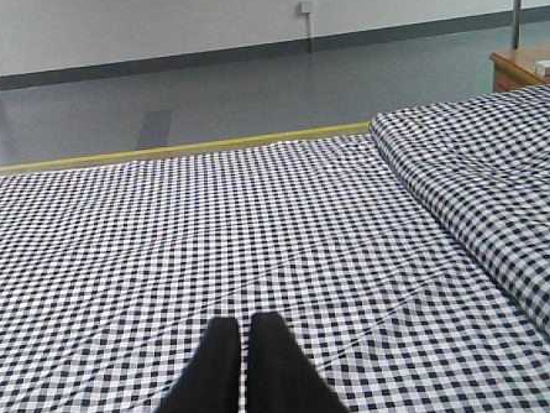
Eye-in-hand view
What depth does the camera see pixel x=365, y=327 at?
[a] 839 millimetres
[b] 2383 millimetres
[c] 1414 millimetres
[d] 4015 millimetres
a

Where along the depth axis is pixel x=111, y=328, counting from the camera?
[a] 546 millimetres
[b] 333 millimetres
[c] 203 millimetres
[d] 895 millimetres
d

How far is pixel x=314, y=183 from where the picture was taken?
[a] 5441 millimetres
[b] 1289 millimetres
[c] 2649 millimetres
b

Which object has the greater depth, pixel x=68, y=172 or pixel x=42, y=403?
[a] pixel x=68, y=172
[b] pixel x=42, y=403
a

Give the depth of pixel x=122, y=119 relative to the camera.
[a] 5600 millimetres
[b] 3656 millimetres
b

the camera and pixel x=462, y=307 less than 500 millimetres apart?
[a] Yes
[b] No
b

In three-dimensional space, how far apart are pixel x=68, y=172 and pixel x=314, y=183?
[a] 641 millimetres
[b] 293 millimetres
a

